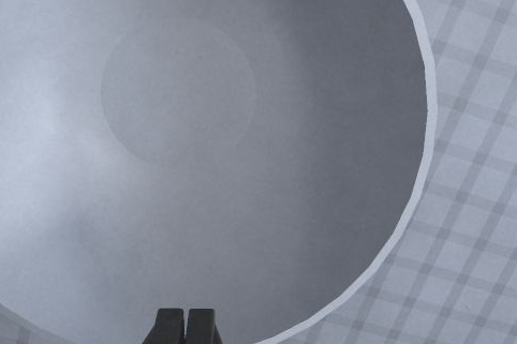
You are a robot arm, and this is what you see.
**What translation, sideways and vertical only, points the jaws at point [303, 108]?**
I'd say 4 centimetres to the right and 3 centimetres up.

**At what distance from the camera does the bowl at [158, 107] appear?**
The camera is 21 centimetres from the bowl.

**Ignoring left-right and up-down, how far ahead of the fingers along the approach axis is point [218, 130]?**
Roughly 11 centimetres ahead of the tips.

**how far do I still have to push forward to be even with point [303, 108]**
I'd say 11 centimetres.

**How far are the pincers' tips from point [216, 11]?**
Estimated at 13 centimetres.

**Which vertical adjustment, up or down in the camera picture, aims the jaws straight at the bowl?**
Up from the camera's view.

